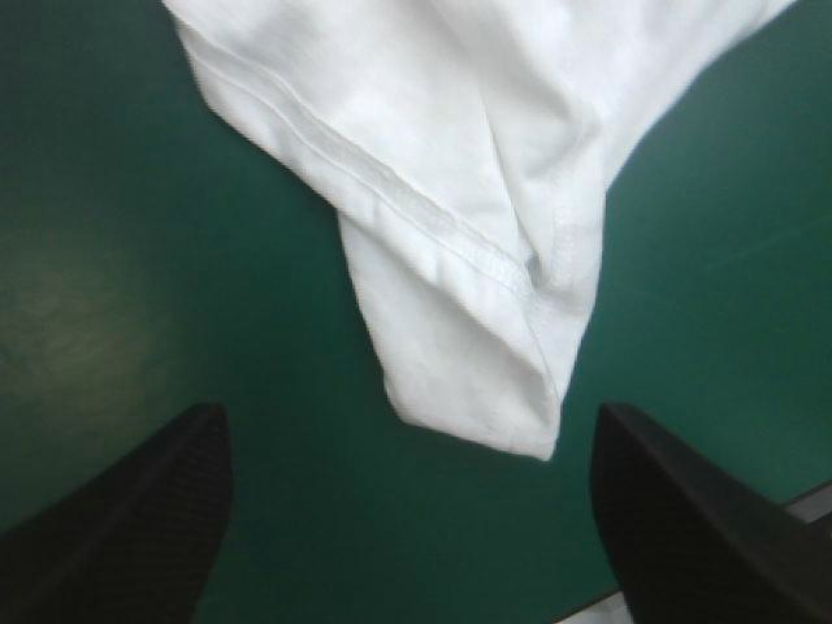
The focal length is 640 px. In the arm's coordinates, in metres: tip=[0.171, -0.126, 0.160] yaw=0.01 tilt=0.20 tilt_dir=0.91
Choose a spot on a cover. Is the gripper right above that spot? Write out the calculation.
Cover: pixel (429, 293)
Spot straight below the gripper: (384, 338)
Gap right in the image ≈ 0.014 m
Gap up in the image ≈ 0.014 m
Image right, in the arm's axes = (cos(yaw), sin(yaw)) = (cos(0.01), sin(0.01)) = (1.000, 0.010)
Image up, in the arm's axes = (-sin(yaw), cos(yaw)) = (-0.010, 1.000)
Move = gap right × image right + gap up × image up = 0.014 × (1.000, 0.010) + 0.014 × (-0.010, 1.000) = (0.014, 0.014) m
Target = tip + move = (0.171, -0.126) + (0.014, 0.014) = (0.185, -0.112) m
Distance to move = √(0.014² + 0.014²) = 0.01980 m
Lined up (within 0.02 m)? 0.01980 < 0.02, so yes
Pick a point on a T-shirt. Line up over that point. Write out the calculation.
T-shirt: pixel (455, 195)
Spot straight below the gripper: (384, 338)
Gap right in the image ≈ 0.022 m
Gap up in the image ≈ 0.042 m
Image right, in the arm's axes = (cos(yaw), sin(yaw)) = (cos(0.01), sin(0.01)) = (1.000, 0.010)
Image up, in the arm's axes = (-sin(yaw), cos(yaw)) = (-0.010, 1.000)
Move = gap right × image right + gap up × image up = 0.022 × (1.000, 0.010) + 0.042 × (-0.010, 1.000) = (0.022, 0.042) m
Target = tip + move = (0.171, -0.126) + (0.022, 0.042) = (0.193, -0.084) m
Distance to move = √(0.022² + 0.042²) = 0.047 m
Lined up before moving (within 0.02 m)? 0.047 ≥ 0.02, so no
